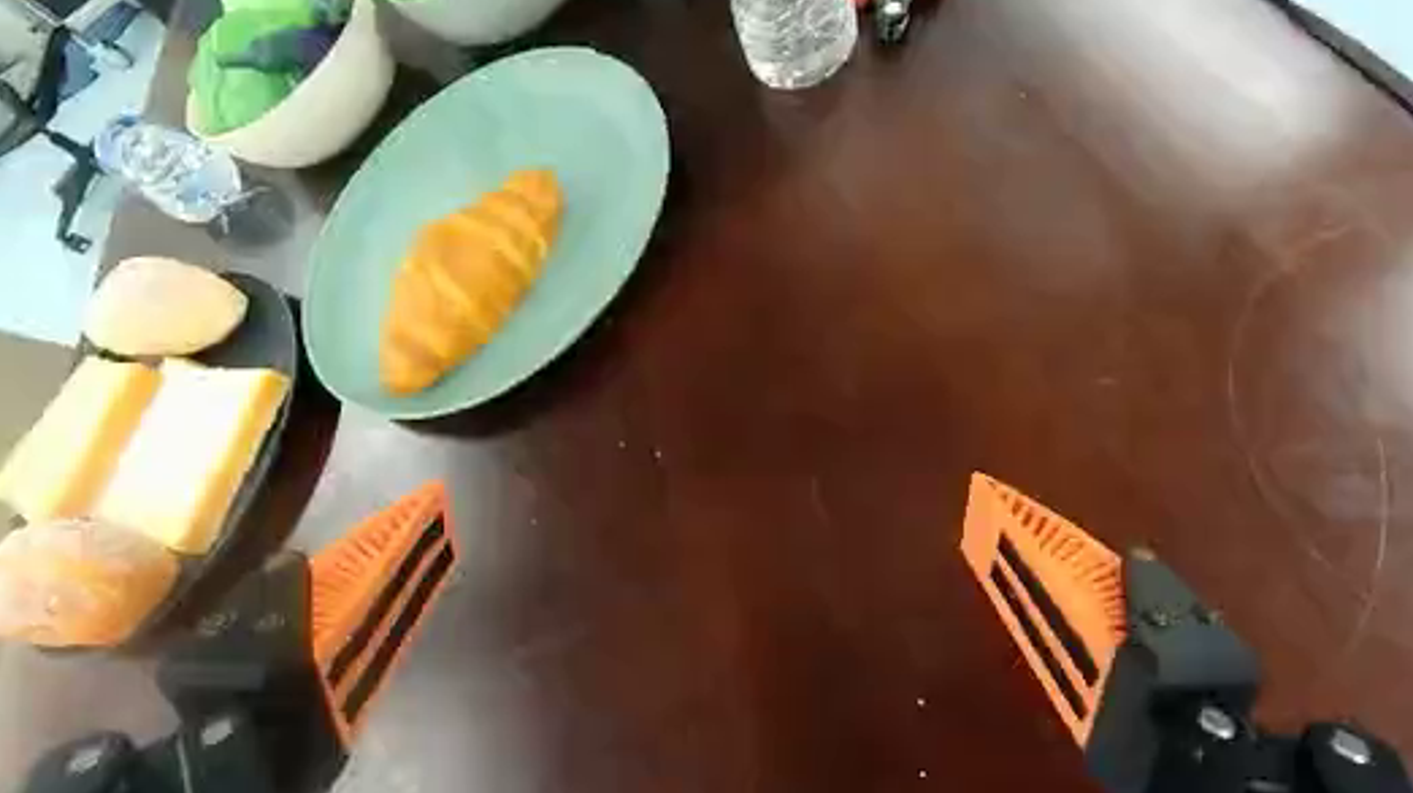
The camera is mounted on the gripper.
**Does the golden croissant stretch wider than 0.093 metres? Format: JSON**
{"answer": false}

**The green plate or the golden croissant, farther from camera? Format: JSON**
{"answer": "green plate"}

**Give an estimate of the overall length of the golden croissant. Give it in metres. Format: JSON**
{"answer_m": 0.138}

